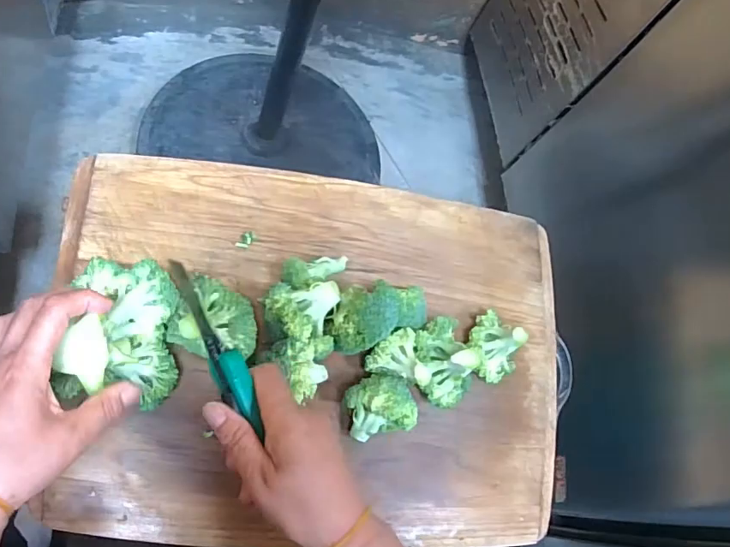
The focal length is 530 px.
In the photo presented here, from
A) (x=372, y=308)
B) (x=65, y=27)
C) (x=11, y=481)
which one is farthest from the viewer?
(x=65, y=27)

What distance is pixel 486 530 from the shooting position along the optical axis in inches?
17.67

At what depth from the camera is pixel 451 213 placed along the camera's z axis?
21.29 inches

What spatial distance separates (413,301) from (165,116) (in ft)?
2.00

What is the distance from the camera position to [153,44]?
0.92 m

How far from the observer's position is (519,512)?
0.47 m

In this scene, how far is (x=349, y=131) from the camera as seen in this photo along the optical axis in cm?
93.9

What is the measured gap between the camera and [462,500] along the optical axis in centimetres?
45.1

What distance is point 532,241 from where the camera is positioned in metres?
0.57

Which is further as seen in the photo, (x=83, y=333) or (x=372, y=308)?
(x=372, y=308)

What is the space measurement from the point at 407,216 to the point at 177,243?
0.22 metres

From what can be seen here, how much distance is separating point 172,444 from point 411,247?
0.923 ft

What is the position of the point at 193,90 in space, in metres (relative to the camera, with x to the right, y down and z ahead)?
(-0.285, -0.331, 0.860)

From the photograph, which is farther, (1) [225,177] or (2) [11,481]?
(1) [225,177]

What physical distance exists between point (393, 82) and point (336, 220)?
70.1cm

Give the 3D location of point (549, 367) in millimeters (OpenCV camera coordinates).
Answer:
(197, 91, 527)

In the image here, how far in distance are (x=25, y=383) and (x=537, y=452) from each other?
18.06 inches

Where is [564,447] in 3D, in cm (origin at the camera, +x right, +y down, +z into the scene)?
(29.2, 22.8, 67.9)

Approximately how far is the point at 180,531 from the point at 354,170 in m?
0.66

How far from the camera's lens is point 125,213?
426mm

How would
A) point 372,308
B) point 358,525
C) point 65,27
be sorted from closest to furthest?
point 358,525 → point 372,308 → point 65,27

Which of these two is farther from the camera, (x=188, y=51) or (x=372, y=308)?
(x=188, y=51)

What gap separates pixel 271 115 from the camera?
2.570ft
